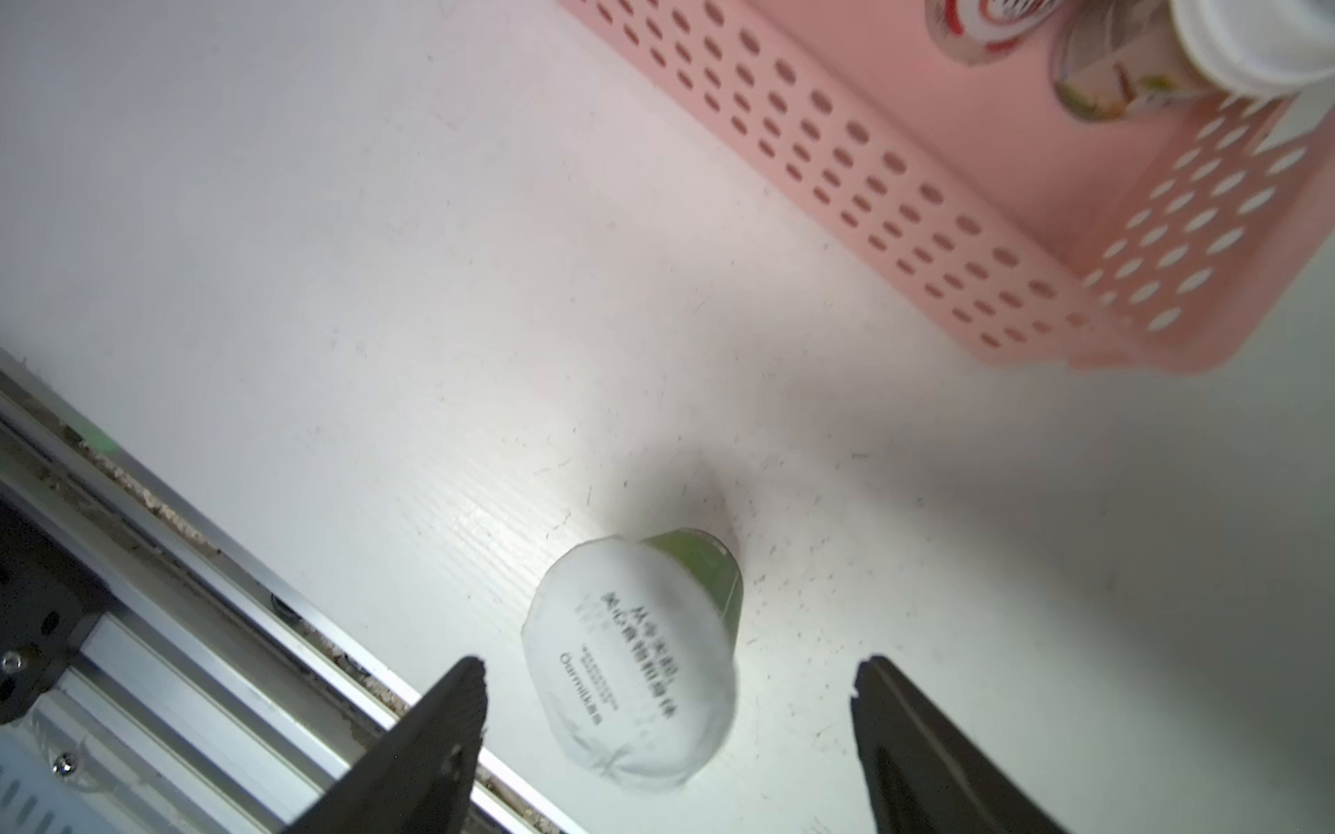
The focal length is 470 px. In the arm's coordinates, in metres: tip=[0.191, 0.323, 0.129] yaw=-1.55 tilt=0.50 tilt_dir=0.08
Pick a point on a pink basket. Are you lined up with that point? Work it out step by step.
Pink basket: at (1137, 258)
Going straight down, the gripper lands at: (678, 541)
Offset right in the image ≈ 0.172 m
Offset up in the image ≈ 0.109 m
Image right, in the arm's axes = (cos(yaw), sin(yaw)) = (cos(-1.55), sin(-1.55)) = (0.021, -1.000)
Image up, in the arm's axes = (-sin(yaw), cos(yaw)) = (1.000, 0.021)
Move = offset right · image right + offset up · image up = 0.172 · (0.021, -1.000) + 0.109 · (1.000, 0.021) = (0.113, -0.170) m
Target = tip + move = (0.191, 0.323) + (0.113, -0.170) = (0.304, 0.153) m
Length of the move = √(0.113² + (-0.170)²) = 0.204 m
Lined up (within 0.02 m)? 0.204 ≥ 0.02, so no
